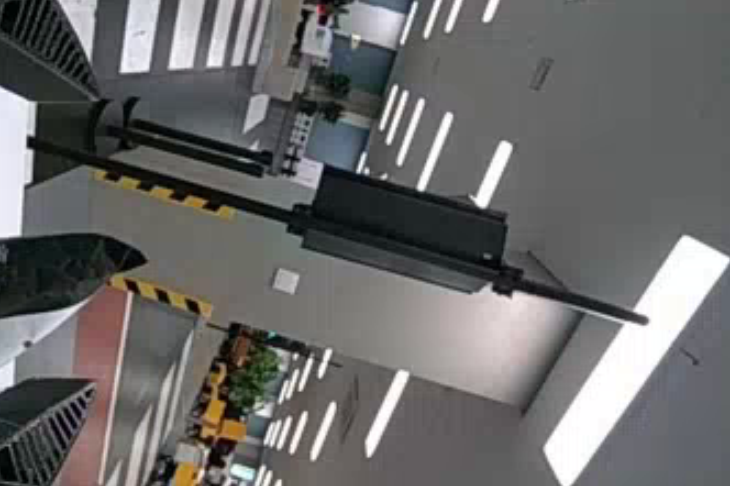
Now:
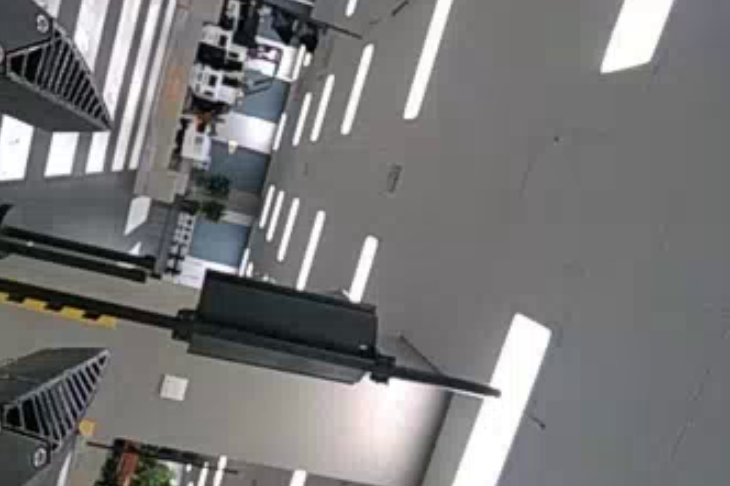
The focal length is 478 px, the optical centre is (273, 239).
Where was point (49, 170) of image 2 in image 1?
[172, 63]
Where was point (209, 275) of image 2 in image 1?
[327, 172]
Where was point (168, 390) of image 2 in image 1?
[280, 282]
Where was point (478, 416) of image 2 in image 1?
[613, 342]
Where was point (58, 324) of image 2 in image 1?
[182, 212]
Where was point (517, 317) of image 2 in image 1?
[684, 240]
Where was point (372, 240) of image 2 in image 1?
[506, 146]
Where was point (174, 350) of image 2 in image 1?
[288, 244]
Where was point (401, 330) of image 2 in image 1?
[529, 245]
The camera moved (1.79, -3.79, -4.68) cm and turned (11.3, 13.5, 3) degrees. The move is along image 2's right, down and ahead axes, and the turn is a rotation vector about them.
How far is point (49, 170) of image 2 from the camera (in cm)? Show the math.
Match in image 1: (172, 63)
Lens distortion: small
With the camera's turn undone = (172, 63) rotated by (-11.3, -13.5, -3) degrees = (47, 163)
Parallax in y = 163 - 170 = -7 px, too small to triangulate
Depth ≈ 304.9 cm
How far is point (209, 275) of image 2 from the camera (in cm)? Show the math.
Match in image 1: (327, 172)
Lens distortion: small
With the camera's turn undone = (327, 172) rotated by (-11.3, -13.5, -3) degrees = (212, 267)
Parallax in y = 267 - 275 = -8 px, too small to triangulate
Depth ≈ 177.5 cm
